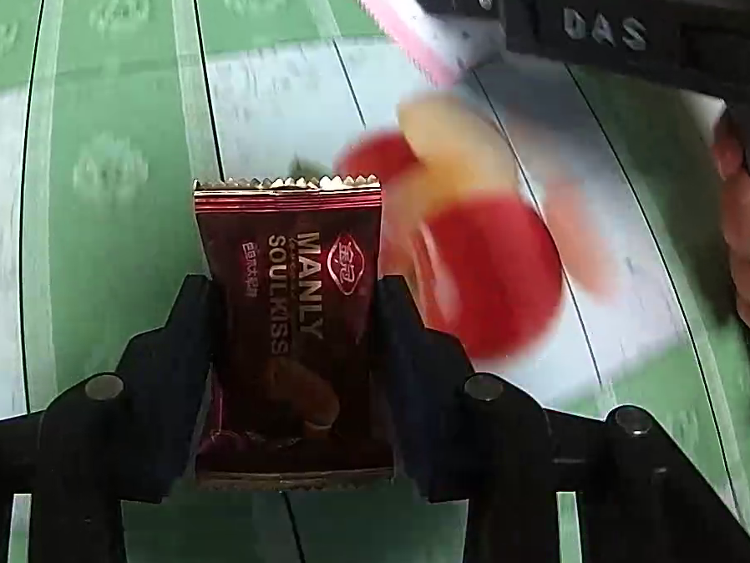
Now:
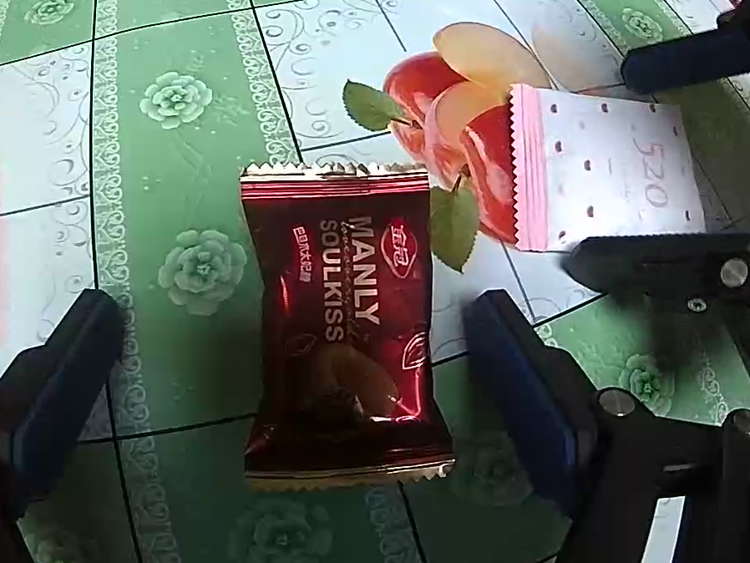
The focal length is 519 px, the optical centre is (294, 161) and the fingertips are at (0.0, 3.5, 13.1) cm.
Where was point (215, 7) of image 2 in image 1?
[162, 51]
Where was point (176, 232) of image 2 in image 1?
[103, 324]
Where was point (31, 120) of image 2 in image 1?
out of view
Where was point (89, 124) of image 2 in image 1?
[21, 189]
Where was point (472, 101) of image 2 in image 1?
[429, 191]
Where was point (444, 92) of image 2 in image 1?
[399, 174]
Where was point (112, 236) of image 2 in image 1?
[39, 320]
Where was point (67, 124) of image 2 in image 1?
out of view
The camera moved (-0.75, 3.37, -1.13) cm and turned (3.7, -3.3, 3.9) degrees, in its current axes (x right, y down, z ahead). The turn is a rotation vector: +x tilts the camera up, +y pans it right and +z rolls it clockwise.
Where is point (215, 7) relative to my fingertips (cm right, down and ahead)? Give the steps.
Match in image 1: (162, 51)
Lens distortion: small
With the camera's turn undone = (162, 51) rotated by (-3.7, 3.3, -3.9) degrees = (189, 95)
Parallax in y = 95 - 7 = 88 px
Pixels from centre = 95 - 161 = -66 px
Depth = (focal length * move down - pixels from centre * move ahead) / parallax = (519 * 3.37 - (-66) * (-1.13)) / 88 = (1749.03 - 74.58) / 88 = 1674.45 / 88 = 19.0 cm
Right of the camera ≈ -3.0 cm
Down from the camera ≈ -5.9 cm
From the fingertips = (right, down, depth) - fingertips = (-3.0, -5.9, 19.0) - (0.0, 3.5, 13.1) = (-3.0, -9.4, 5.9) cm
Between the fingers? no
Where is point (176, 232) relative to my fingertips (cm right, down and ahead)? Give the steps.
Match in image 1: (103, 324)
Lens distortion: too large to triangulate
Estimated depth ≈ 13.0 cm
Right of the camera = (x - centre x) * depth / focal length = (176 - 294) * 13.0 / 519 = -3.0 cm
Down from the camera = (y - centre y) * depth / focal length = (232 - 161) * 13.0 / 519 = 1.8 cm
From the fingertips = (right, down, depth) - fingertips = (-3.0, 1.8, 13.0) - (0.0, 3.5, 13.1) = (-3.0, -1.7, -0.1) cm
Between the fingers? maybe
